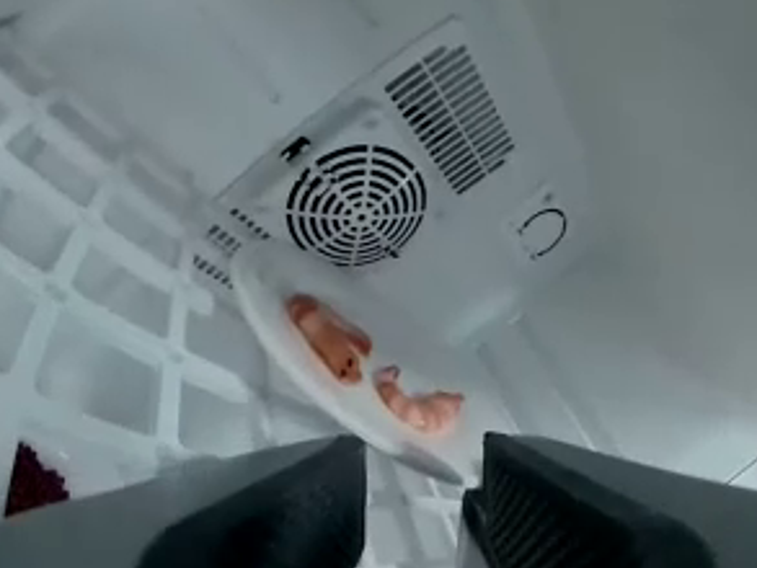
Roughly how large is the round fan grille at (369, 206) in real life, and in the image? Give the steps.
Actual span: about 7.8 cm
Edges: (288, 206), (425, 206)
Span in pixels = 425 - 288 = 137 px
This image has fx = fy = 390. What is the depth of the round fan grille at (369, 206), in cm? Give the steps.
Distance from the camera = focal length * actual span / span in pixels = 390 * 7.8 / 137 = 22.2 cm
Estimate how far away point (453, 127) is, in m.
0.21
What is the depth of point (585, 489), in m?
0.06
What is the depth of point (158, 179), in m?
0.16
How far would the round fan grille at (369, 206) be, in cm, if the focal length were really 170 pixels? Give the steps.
Distance from the camera = focal length * actual span / span in pixels = 170 * 7.8 / 137 = 9.7 cm
